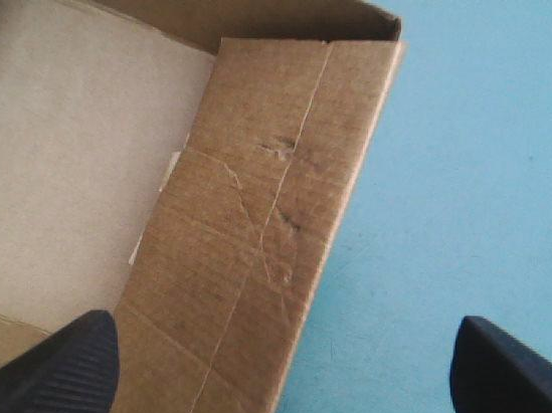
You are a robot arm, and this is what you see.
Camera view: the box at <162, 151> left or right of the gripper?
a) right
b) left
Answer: b
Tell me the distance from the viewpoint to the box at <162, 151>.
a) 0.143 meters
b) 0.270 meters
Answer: b
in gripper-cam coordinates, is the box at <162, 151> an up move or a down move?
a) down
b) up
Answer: b
